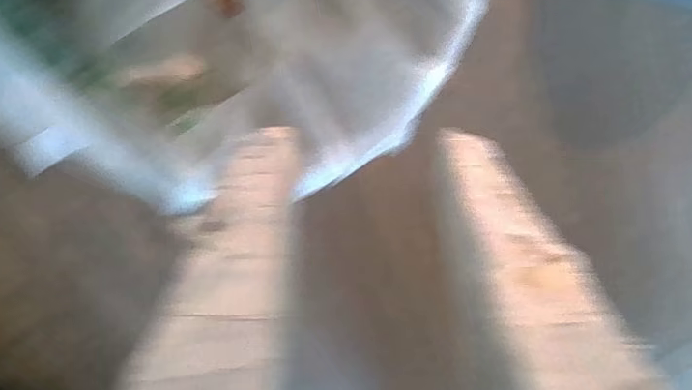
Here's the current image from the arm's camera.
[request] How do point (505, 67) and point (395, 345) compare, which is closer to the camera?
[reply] Comparing point (505, 67) with point (395, 345), the nearer to the camera is point (505, 67).
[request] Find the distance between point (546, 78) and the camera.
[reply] From the lens, point (546, 78) is about 632 mm away.
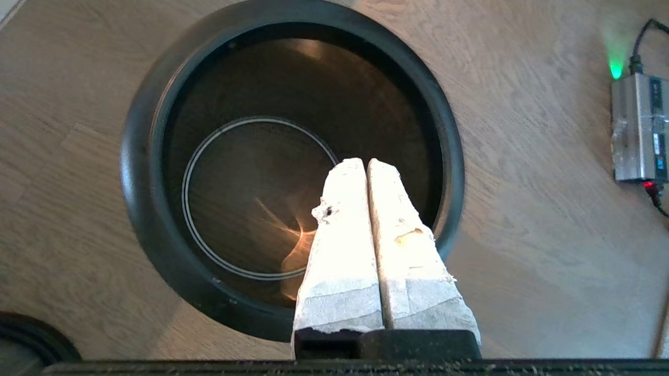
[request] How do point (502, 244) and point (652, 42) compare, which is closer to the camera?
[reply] Comparing point (502, 244) with point (652, 42), the nearer to the camera is point (502, 244).
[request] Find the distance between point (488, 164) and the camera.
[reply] From the lens, point (488, 164) is about 599 mm away.
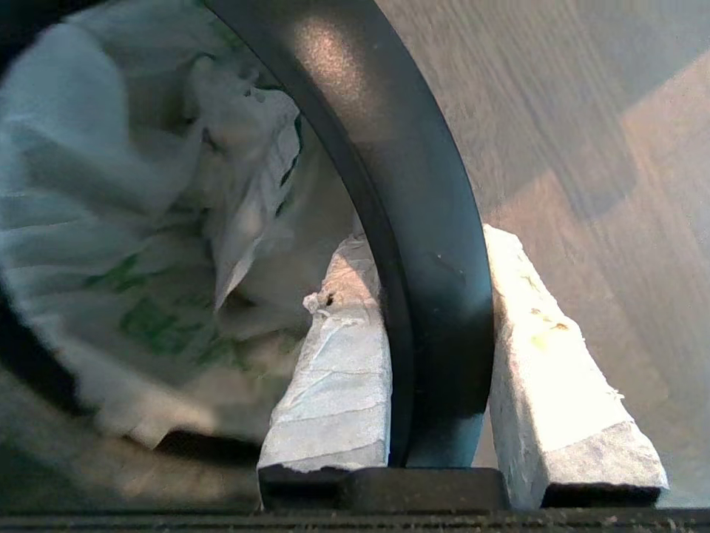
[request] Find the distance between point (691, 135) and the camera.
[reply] From the lens, point (691, 135) is about 546 mm away.
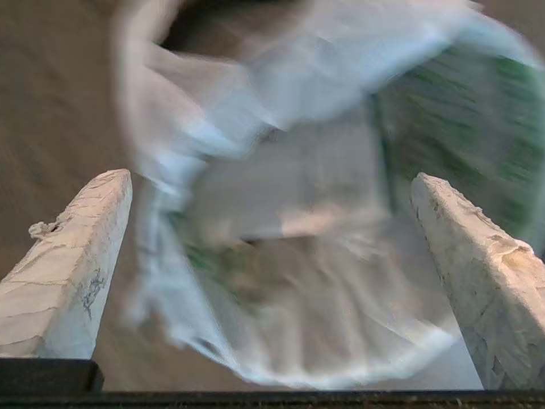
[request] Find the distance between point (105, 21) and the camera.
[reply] From the lens, point (105, 21) is about 380 mm away.
